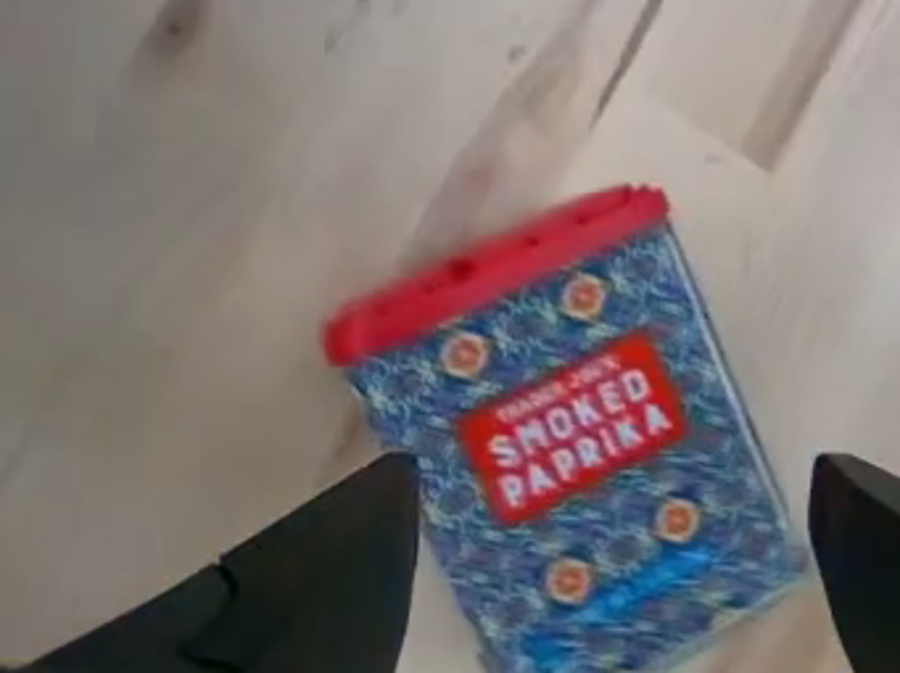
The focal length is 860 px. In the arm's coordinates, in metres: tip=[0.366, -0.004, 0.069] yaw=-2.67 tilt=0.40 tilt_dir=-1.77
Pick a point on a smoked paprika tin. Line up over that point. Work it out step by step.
Smoked paprika tin: at (571, 481)
Where the gripper would land: (545, 442)
Offset right in the picture: about 0.004 m
Offset up in the picture: about -0.007 m
Picture right, in the arm's axes = (cos(yaw), sin(yaw)) = (cos(-2.67), sin(-2.67)) = (-0.891, -0.454)
Picture up, in the arm's axes = (-sin(yaw), cos(yaw)) = (0.454, -0.891)
Move = offset right * picture right + offset up * picture up = 0.004 * (-0.891, -0.454) + (-0.007) * (0.454, -0.891) = (-0.007, 0.004) m
Goal = tip + move = (0.366, -0.004) + (-0.007, 0.004) = (0.359, 0.000) m
Length of the move = sqrt((-0.007)^2 + 0.004^2) = 0.008 m
Lined up before the move (within 0.02 m)? 0.008 < 0.02, so yes
